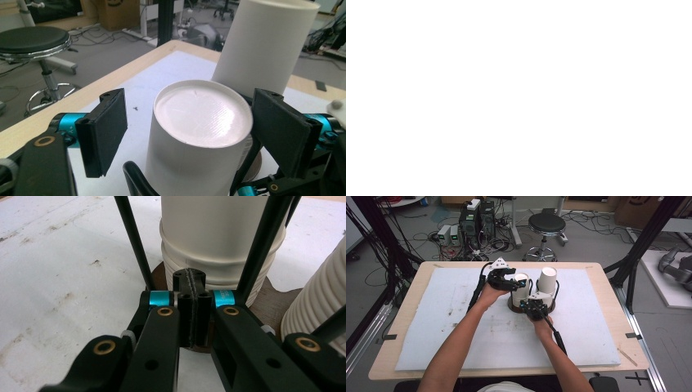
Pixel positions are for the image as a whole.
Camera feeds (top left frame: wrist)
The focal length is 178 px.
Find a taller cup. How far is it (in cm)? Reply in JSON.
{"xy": [264, 45], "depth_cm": 13.2}
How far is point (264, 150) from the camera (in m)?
0.267
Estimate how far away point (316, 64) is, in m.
2.023
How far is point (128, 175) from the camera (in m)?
0.094
